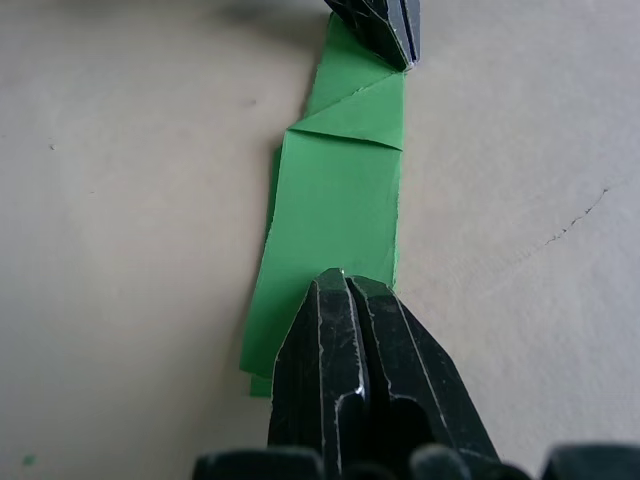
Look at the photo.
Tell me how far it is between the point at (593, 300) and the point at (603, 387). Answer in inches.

0.9 in.

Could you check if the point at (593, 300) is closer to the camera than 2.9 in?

No.

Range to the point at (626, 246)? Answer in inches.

4.3 in.

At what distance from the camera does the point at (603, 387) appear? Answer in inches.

3.7 in.

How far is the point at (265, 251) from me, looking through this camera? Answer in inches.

4.4 in.

